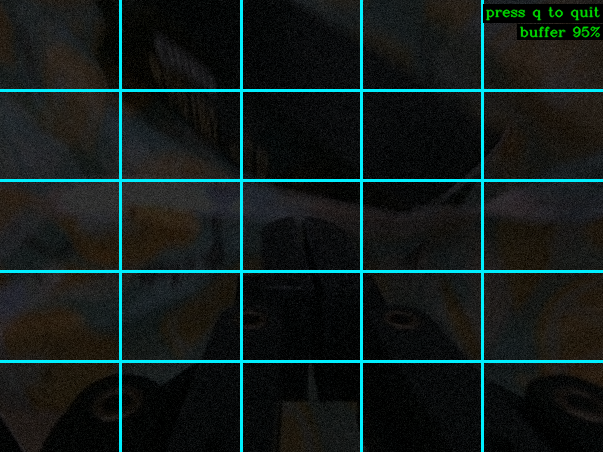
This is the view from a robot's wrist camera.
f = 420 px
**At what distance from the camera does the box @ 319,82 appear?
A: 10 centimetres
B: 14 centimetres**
B

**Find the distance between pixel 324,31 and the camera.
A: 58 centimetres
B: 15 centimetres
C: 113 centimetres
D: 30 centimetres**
B

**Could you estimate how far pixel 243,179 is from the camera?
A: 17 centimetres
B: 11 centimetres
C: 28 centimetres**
A

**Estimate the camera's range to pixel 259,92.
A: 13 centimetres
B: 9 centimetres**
A

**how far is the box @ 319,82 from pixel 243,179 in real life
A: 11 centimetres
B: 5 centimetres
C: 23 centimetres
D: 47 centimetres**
B

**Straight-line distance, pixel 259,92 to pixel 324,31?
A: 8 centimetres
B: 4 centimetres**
B

